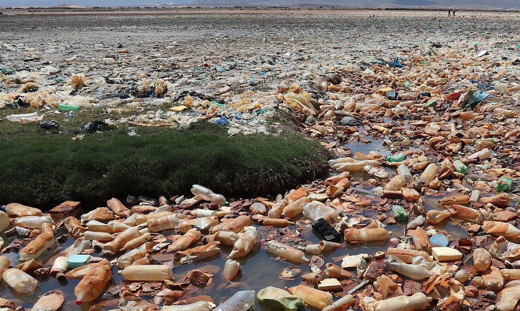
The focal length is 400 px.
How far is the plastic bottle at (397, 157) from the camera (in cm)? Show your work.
Edge pixels: (386, 160), (405, 156)
Physical size ≈ 33.3 cm
Size in the image = sqrt((405 - 386)^2 + (160 - 156)^2) = 19 px
Distance = focal length * physical size / size in the image = 400 * 33.3 / 19 = 701.1 cm
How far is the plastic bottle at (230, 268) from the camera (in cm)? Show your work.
Edge pixels: (234, 260), (228, 281)
Physical size ≈ 22.2 cm
Size in the image = sqrt((234 - 228)^2 + (281 - 260)^2) = 22 px
Distance = focal length * physical size / size in the image = 400 * 22.2 / 22 = 403.6 cm
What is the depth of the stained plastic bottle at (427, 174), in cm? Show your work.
Edge pixels: (437, 165), (423, 184)
Physical size ≈ 33.9 cm
Size in the image = sqrt((437 - 423)^2 + (184 - 165)^2) = 24 px
Distance = focal length * physical size / size in the image = 400 * 33.9 / 24 = 565.0 cm
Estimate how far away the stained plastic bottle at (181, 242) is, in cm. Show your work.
Edge pixels: (167, 253), (199, 230)
Physical size ≈ 45.0 cm
Size in the image = sqrt((199 - 167)^2 + (253 - 230)^2) = 39 px
Distance = focal length * physical size / size in the image = 400 * 45.0 / 39 = 461.5 cm
